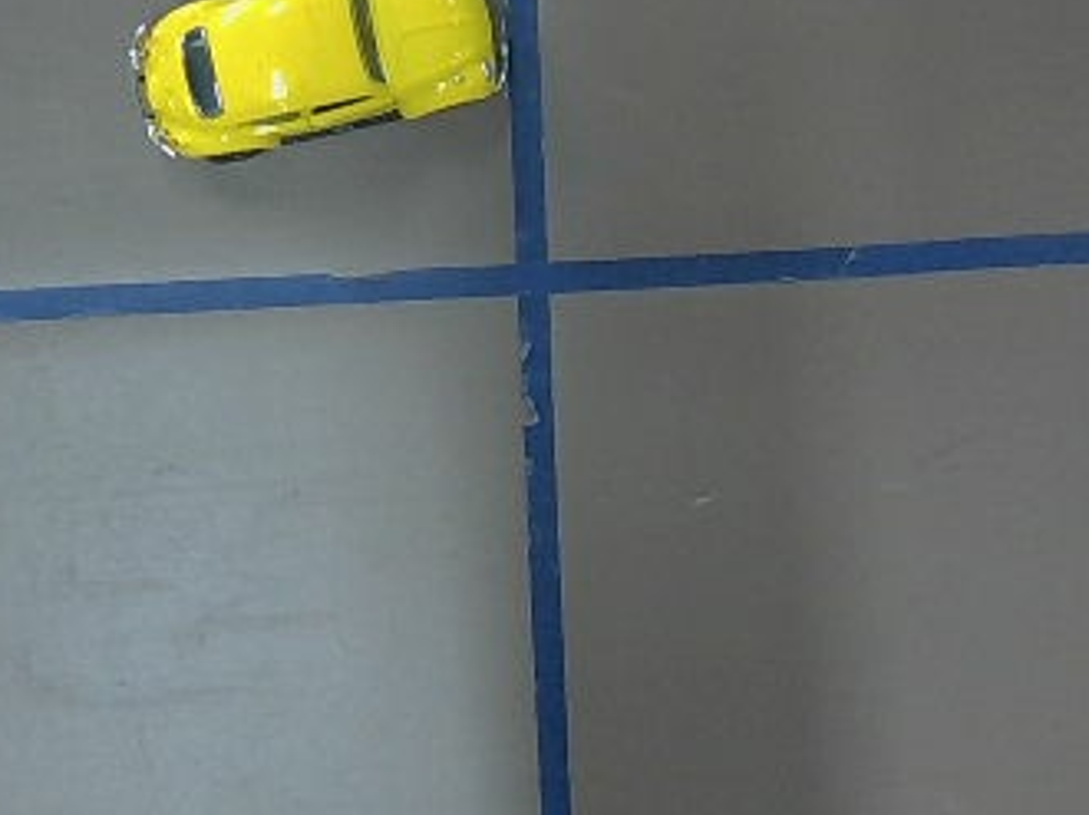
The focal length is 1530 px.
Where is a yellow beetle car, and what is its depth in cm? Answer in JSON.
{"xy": [245, 74], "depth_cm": 44.8}
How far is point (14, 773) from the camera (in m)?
0.50
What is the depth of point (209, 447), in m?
0.49
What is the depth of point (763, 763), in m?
0.50
